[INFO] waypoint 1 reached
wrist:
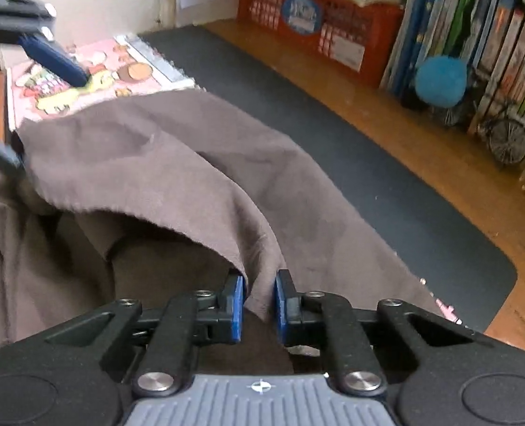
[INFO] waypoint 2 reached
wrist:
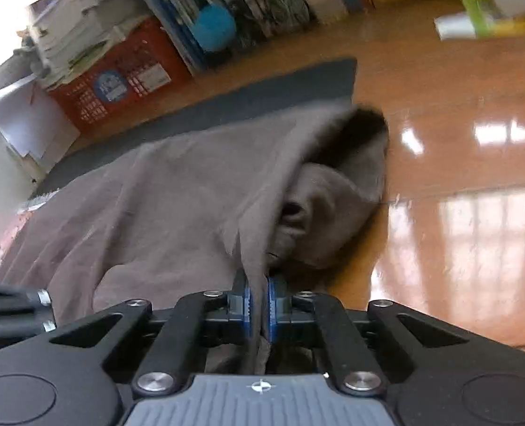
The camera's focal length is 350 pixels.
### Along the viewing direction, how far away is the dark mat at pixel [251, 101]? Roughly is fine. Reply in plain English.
By my estimate, the dark mat at pixel [251, 101] is 41 cm from the camera.

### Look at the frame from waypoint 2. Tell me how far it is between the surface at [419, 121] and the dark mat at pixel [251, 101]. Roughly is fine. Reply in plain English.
The Euclidean distance from the surface at [419, 121] to the dark mat at pixel [251, 101] measures 22 cm.

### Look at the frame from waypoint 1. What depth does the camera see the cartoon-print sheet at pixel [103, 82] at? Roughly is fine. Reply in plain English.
By my estimate, the cartoon-print sheet at pixel [103, 82] is 44 cm from the camera.

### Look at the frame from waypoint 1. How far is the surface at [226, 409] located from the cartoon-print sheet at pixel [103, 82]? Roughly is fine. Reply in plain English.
Straight-line distance, the surface at [226, 409] to the cartoon-print sheet at pixel [103, 82]: 49 cm.

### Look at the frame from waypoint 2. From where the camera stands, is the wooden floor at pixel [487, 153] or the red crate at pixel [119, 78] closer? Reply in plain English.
In the comparison between the wooden floor at pixel [487, 153] and the red crate at pixel [119, 78], the closer to the camera is the wooden floor.

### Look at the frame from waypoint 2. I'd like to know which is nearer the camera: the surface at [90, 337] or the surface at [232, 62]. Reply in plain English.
Looking at the surface at [90, 337] and the surface at [232, 62], the camera sits closer to the surface at [90, 337].

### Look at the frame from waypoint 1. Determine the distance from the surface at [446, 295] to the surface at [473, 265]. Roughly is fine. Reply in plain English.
A string stretched from the surface at [446, 295] to the surface at [473, 265] would measure 5 cm.

